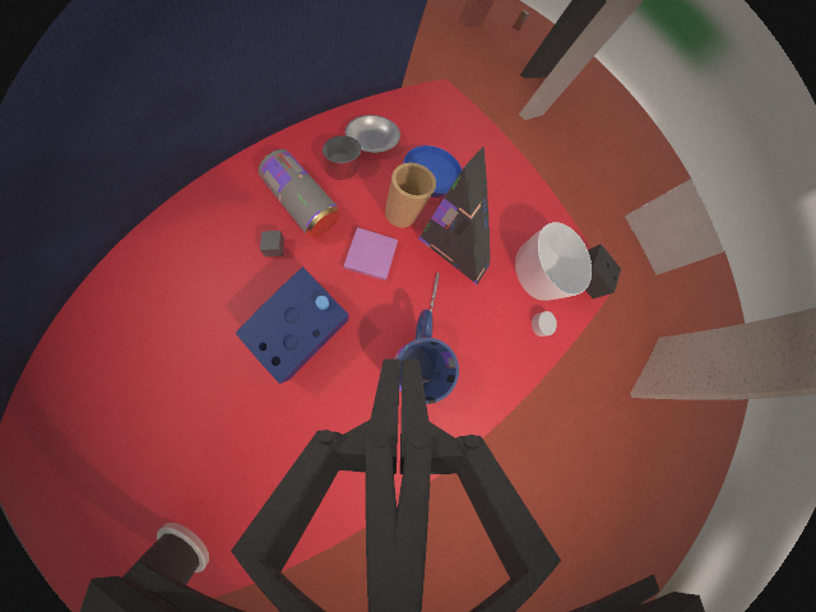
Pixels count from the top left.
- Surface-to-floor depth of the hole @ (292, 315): 0.4 cm
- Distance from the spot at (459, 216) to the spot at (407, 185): 10.4 cm
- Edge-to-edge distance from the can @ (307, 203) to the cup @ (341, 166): 3.1 cm
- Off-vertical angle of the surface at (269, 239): 90 deg
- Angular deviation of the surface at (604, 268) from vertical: 89 deg
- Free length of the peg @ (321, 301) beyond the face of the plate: 1.1 cm
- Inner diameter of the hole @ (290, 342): 1.7 cm
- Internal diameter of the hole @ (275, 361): 1.1 cm
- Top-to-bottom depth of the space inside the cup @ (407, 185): 7.5 cm
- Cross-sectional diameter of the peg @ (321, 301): 1.3 cm
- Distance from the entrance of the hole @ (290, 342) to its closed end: 0.5 cm
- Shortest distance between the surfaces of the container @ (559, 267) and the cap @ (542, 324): 1.9 cm
